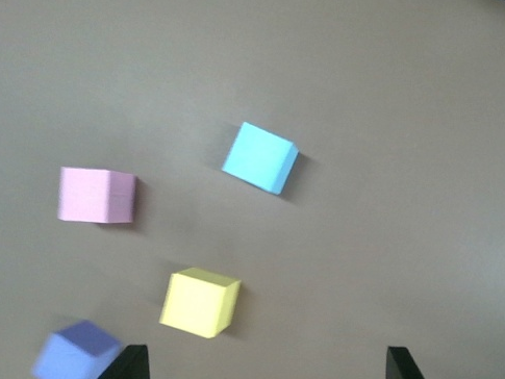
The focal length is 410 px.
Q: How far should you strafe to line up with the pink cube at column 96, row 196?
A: 222 millimetres left, approximately.
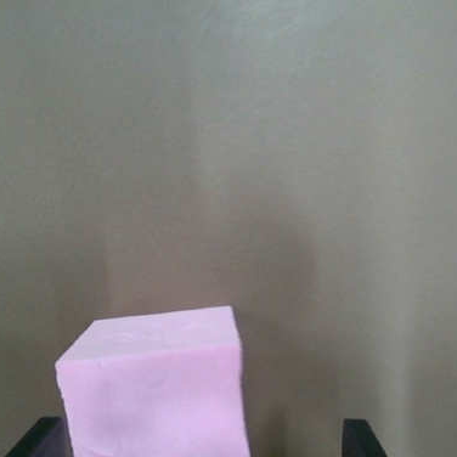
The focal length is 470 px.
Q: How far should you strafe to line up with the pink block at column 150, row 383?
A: 16 millimetres left, approximately.
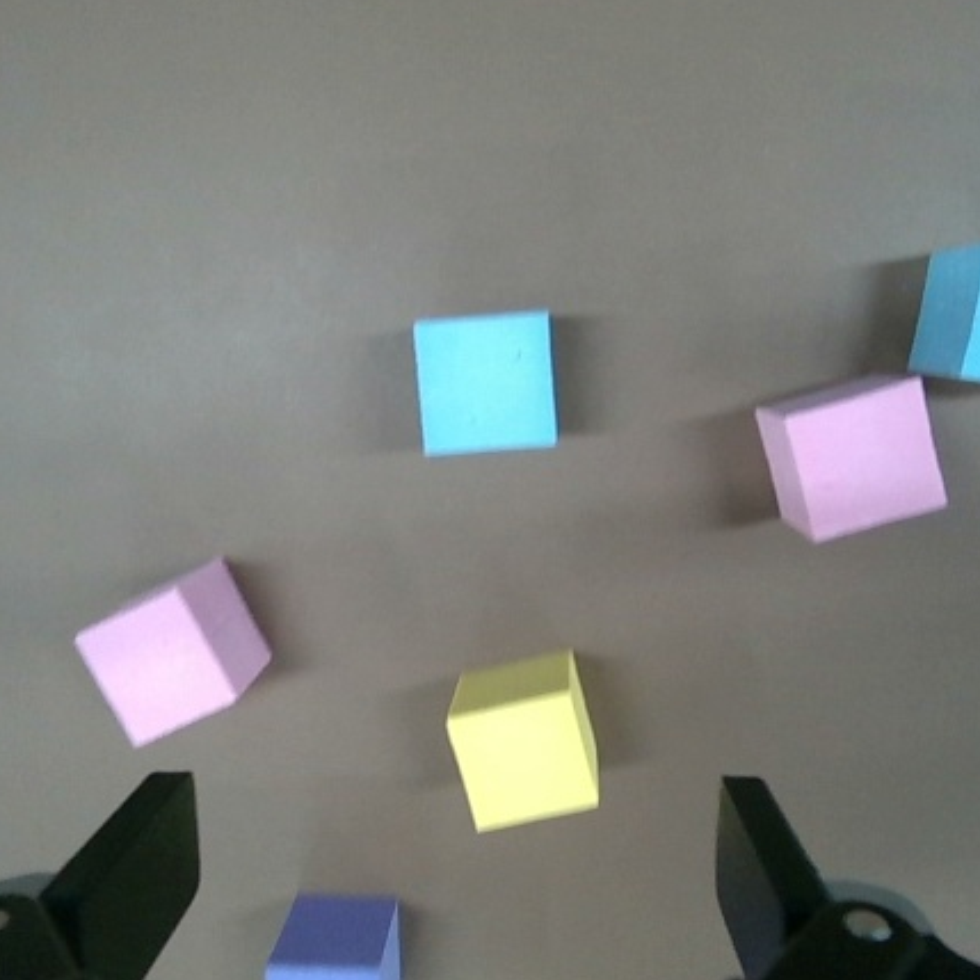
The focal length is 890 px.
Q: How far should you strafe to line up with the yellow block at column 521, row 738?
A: 15 millimetres right, approximately.
